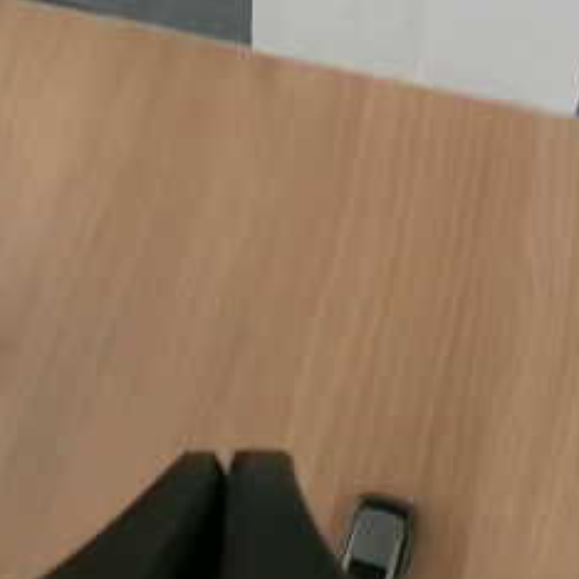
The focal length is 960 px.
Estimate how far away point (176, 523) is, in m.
0.093
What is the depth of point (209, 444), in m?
0.383
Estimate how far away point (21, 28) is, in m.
0.464
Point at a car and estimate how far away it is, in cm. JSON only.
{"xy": [377, 543], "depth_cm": 35.0}
